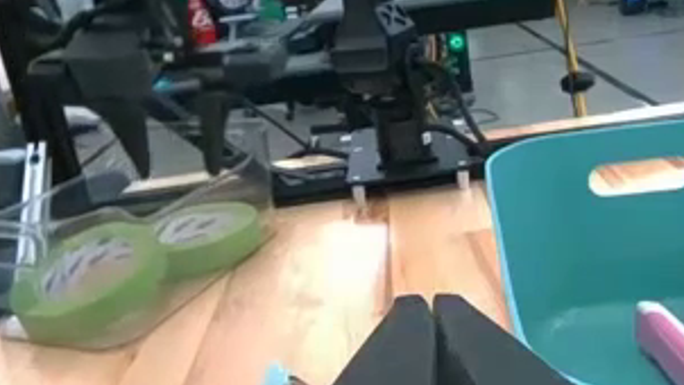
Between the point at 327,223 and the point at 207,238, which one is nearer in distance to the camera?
the point at 207,238

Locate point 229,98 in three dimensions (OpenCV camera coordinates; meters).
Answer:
(-0.079, -0.067, 0.525)

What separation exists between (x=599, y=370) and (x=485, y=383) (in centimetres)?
36.3

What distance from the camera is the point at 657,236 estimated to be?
0.443m

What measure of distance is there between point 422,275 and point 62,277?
26.7 centimetres

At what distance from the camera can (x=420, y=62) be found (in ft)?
2.405

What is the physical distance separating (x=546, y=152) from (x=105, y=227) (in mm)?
315

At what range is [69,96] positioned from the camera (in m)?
0.522

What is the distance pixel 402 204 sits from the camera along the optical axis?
0.723 meters

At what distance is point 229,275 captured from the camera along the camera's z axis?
2.071 ft

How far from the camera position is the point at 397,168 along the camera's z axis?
0.756 meters

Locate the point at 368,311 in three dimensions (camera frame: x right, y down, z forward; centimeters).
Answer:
(1.9, 8.6, 53.0)

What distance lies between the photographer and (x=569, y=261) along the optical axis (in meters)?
0.454

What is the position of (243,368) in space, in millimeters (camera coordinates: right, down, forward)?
(-64, 115, 483)

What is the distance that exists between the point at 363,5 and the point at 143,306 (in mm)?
342

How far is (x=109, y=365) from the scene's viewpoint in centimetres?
51.7

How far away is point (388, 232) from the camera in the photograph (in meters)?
0.666

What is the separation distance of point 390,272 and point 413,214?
0.417 ft

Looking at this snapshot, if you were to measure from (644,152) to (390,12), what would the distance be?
352mm
